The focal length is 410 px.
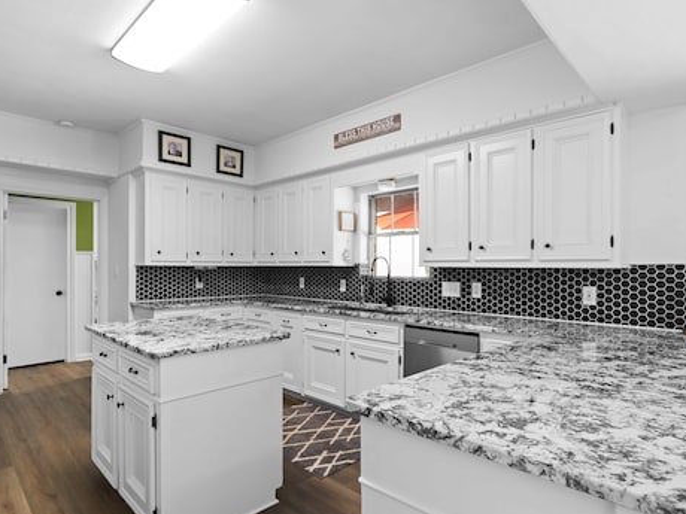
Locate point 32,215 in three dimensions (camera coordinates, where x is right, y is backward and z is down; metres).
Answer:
(-3.96, -5.80, -0.52)

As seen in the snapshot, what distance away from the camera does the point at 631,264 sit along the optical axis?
247 cm

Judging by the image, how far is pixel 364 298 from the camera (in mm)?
4345

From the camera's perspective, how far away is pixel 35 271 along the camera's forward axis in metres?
5.81

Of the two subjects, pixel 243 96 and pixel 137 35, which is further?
pixel 243 96

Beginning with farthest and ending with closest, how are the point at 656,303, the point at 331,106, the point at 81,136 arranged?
the point at 81,136 → the point at 331,106 → the point at 656,303

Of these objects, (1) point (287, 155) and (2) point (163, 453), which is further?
(1) point (287, 155)

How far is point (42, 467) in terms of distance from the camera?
2848mm

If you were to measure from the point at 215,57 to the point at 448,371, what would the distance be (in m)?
2.79

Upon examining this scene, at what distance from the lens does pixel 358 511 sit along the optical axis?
2132mm

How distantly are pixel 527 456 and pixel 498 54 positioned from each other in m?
2.88

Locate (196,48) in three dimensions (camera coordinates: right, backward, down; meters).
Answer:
(-0.98, -2.98, -1.41)

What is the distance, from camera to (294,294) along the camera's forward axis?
5.26m

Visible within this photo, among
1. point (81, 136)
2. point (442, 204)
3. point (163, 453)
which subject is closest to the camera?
point (163, 453)

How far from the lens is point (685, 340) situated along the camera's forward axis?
6.28ft

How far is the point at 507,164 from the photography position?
2850 mm

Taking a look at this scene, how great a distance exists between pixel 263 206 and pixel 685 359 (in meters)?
4.60

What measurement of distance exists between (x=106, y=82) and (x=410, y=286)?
3073 millimetres

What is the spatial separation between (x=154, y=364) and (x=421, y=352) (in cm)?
177

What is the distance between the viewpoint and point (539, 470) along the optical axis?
0.70 m

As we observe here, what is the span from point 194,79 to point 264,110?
2.54 ft

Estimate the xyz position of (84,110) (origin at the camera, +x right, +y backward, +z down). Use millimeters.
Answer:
(-2415, -4245, -1375)

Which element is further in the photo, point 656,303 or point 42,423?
point 42,423
